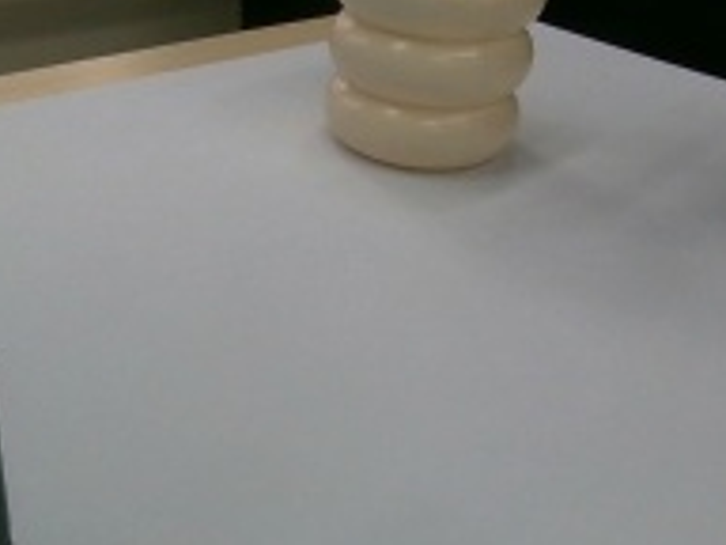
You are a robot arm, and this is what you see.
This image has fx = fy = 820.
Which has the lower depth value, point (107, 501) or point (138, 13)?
That's point (107, 501).

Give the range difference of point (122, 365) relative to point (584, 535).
By about 0.039 metres.

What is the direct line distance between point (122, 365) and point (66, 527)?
Estimated: 0.070 metres.

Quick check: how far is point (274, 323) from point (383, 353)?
Roughly 0.042 metres in a straight line.

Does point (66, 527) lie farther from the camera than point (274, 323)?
No

